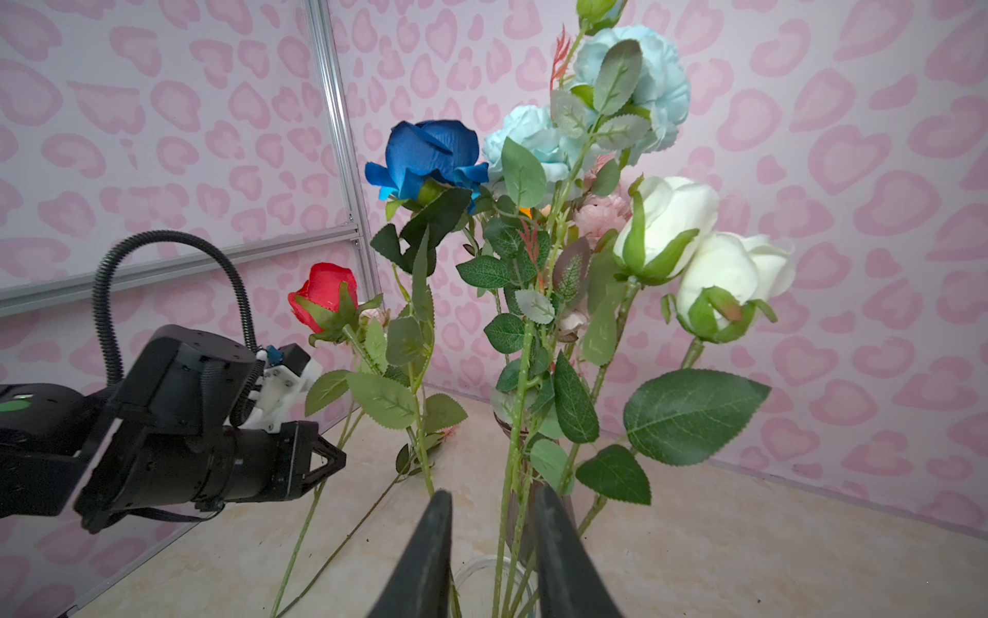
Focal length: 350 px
> Which of the image's two halves, right or left, should you print if you want the red rose at <320, 290> out of the print?
Options: right | left
right
> If you tore the picture into two strips with a vertical tear separating the green stem at <530, 325> from the red rose at <320, 290>, which strip would the green stem at <530, 325> be on, the right or left strip?
Options: right | left
right
> If your eyes travel up the frame, which of the dark blue flower at <434, 149> or the red rose at <320, 290> is the final one they meet?
Options: the red rose | the dark blue flower
the dark blue flower
> If the photo were a map with north at the top, would the red rose at <320, 290> be north of the dark blue flower at <434, 149>?
Options: yes | no
no
